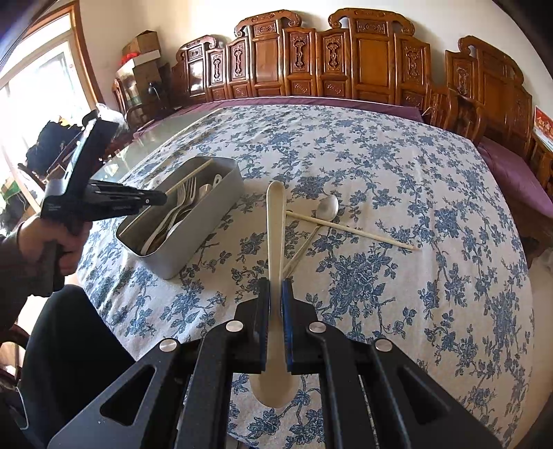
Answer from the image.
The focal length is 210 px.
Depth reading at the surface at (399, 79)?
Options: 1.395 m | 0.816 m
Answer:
0.816 m
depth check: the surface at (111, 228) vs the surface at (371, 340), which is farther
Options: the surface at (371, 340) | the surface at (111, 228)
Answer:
the surface at (111, 228)
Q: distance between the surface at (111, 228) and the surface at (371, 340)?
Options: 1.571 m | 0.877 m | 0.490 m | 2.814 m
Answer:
0.490 m
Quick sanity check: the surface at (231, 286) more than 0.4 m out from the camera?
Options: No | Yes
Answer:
No
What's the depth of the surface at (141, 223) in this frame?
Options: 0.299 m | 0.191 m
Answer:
0.299 m
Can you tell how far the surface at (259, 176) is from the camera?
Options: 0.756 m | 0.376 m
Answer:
0.376 m
